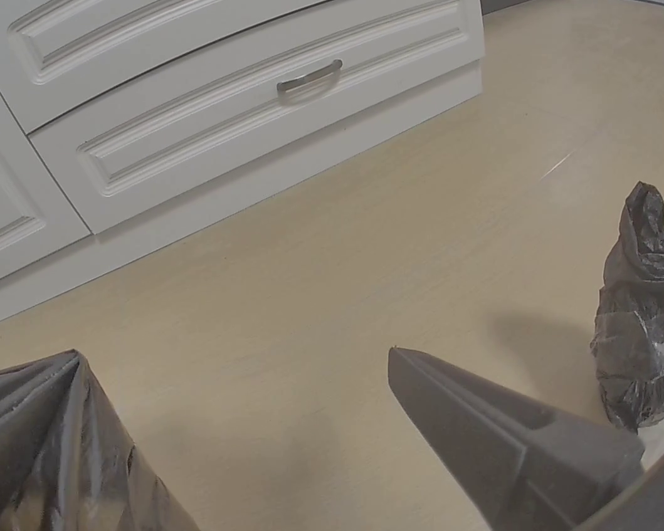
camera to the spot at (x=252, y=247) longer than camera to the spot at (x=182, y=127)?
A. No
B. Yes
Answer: B
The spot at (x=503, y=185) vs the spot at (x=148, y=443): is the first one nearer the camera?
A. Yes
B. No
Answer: B
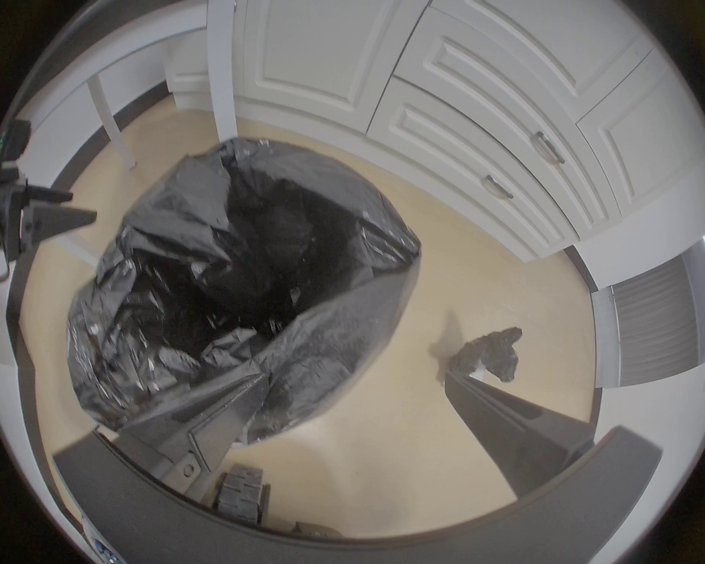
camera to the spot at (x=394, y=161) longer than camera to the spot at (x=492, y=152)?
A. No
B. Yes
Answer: B
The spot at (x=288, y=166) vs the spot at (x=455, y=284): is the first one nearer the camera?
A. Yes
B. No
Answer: A
